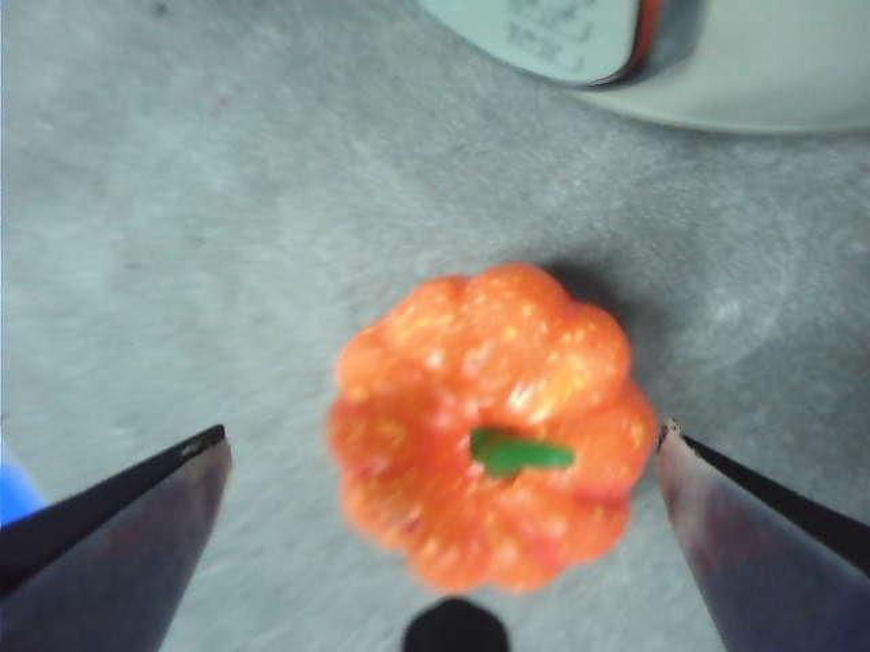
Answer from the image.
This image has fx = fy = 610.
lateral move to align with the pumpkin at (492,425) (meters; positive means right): 0.011
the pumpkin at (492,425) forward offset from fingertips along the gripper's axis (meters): 0.008
